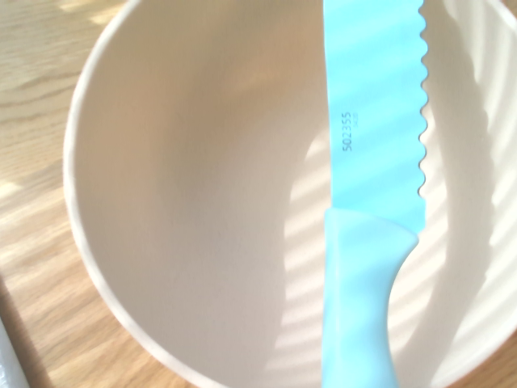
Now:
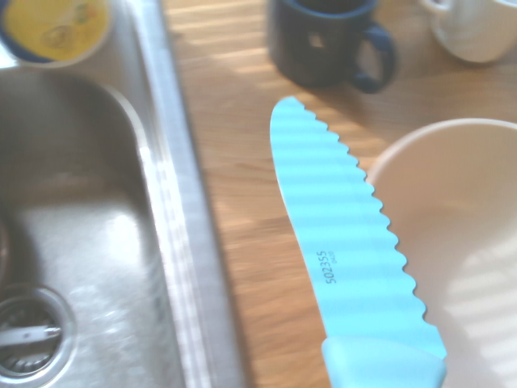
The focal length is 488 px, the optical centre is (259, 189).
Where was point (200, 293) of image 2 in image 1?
out of view
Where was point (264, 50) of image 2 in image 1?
out of view
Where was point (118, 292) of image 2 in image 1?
out of view
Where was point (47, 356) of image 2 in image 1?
out of view
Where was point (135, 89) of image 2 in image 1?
out of view
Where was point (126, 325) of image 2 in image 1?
out of view
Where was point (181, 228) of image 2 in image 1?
out of view
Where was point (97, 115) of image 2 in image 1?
out of view
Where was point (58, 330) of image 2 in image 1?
out of view
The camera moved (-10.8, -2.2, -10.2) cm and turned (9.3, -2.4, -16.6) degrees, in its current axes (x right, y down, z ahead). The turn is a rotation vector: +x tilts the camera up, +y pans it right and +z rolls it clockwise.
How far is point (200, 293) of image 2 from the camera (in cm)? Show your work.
In image 1: out of view, so can't triangulate
Estimated depth ≈ 36.8 cm
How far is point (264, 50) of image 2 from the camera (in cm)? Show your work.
In image 1: out of view, so can't triangulate
Estimated depth ≈ 47.2 cm
